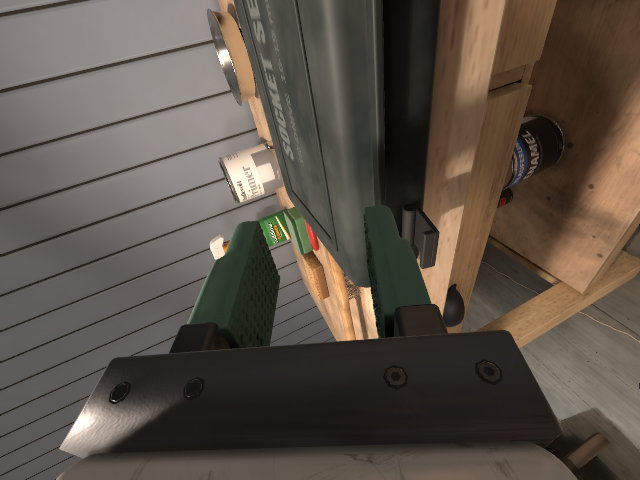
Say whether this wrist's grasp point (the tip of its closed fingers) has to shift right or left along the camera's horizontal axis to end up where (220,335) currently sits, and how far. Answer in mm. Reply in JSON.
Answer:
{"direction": "left", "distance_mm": 28}

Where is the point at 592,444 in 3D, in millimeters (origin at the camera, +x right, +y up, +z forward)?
(1111, -834, 1173)

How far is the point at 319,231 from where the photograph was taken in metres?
0.280

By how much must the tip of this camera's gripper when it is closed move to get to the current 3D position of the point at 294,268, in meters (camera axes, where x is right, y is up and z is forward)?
(-0.094, -0.103, 0.940)

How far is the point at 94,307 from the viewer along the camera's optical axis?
0.827 meters

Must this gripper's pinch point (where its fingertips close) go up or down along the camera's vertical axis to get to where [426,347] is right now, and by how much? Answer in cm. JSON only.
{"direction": "down", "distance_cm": 2.0}

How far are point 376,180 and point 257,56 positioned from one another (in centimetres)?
16.1

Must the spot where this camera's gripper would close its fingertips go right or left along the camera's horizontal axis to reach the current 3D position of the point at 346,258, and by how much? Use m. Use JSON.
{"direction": "right", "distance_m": 0.022}

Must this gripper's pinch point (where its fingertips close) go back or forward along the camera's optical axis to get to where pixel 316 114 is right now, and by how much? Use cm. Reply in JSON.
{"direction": "forward", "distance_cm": 4.0}

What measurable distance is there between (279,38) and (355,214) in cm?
11.9

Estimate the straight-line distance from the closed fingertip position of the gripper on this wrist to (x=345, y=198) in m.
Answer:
0.061

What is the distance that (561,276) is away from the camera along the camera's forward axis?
820mm

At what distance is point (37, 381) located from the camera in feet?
2.904

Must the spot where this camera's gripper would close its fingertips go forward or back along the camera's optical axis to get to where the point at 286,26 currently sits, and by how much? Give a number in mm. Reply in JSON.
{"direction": "forward", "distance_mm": 30}

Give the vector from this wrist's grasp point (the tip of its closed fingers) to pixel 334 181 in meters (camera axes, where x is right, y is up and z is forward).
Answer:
(0.010, 0.041, 0.054)

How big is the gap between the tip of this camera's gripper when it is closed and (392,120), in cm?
8.2

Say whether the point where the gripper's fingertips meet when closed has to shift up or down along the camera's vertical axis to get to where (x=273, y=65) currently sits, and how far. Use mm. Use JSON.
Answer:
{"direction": "up", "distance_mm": 130}

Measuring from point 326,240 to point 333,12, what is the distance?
6.96 inches

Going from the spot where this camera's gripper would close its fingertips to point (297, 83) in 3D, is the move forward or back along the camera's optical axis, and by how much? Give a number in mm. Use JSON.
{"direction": "forward", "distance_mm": 48}

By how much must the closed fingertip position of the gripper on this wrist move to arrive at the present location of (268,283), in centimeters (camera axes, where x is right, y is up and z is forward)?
(-2.1, -1.6, -0.7)
